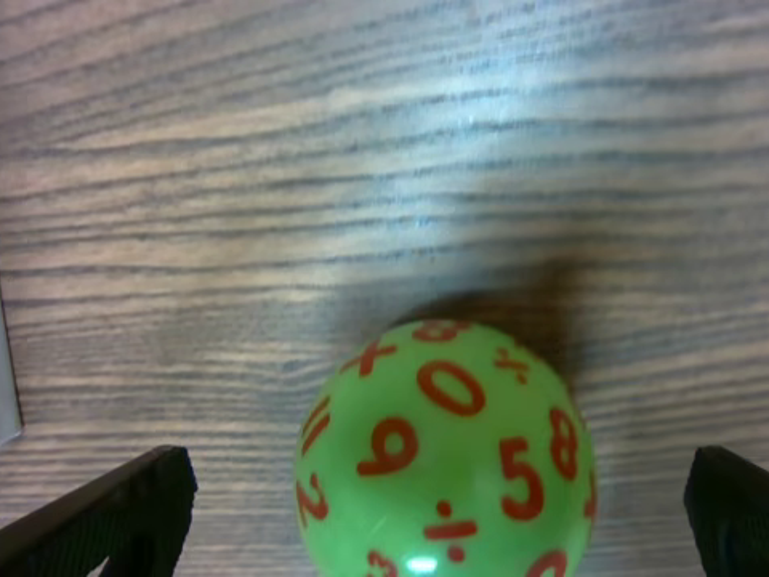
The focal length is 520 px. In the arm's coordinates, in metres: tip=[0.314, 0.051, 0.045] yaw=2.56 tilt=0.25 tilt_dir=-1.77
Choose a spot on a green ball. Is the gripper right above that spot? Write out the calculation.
Green ball: at (446, 486)
Going straight down, the gripper lands at: (431, 477)
Error right in the picture ≈ 0.004 m
Error up in the picture ≈ 0.004 m
Picture right, in the arm's axes = (cos(yaw), sin(yaw)) = (cos(2.56), sin(2.56)) = (-0.836, 0.549)
Picture up, in the arm's axes = (-sin(yaw), cos(yaw)) = (-0.549, -0.836)
Move = error right × picture right + error up × picture up = 0.004 × (-0.836, 0.549) + 0.004 × (-0.549, -0.836) = (-0.006, -0.001) m
Goal = tip + move = (0.314, 0.051) + (-0.006, -0.001) = (0.308, 0.050) m
Length of the move = √((-0.006)² + (-0.001)²) = 0.006 m
Lined up (within 0.02 m)? 0.006 < 0.02, so yes
